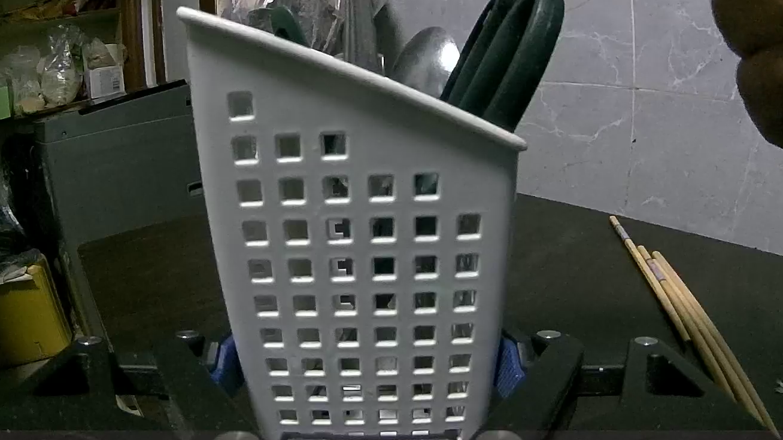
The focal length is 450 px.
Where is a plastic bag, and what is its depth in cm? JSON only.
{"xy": [62, 70], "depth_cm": 146.3}
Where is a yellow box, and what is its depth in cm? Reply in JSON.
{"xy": [19, 324], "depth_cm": 114.3}
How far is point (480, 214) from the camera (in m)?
0.084
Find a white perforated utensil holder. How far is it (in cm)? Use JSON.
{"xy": [361, 200], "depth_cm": 8.4}
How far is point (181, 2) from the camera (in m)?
1.392
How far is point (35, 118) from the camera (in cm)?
138.5
